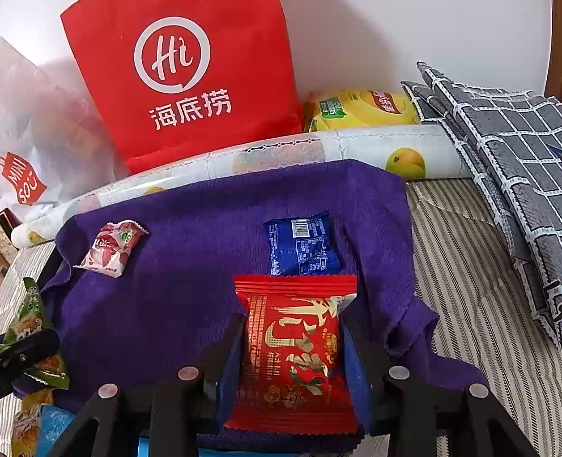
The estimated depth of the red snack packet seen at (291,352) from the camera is 4 inches.
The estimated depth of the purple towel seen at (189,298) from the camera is 8 inches.
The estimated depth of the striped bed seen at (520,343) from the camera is 5 inches.
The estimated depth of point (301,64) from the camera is 13 inches.
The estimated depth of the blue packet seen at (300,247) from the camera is 8 inches.
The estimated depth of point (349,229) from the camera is 8 inches.
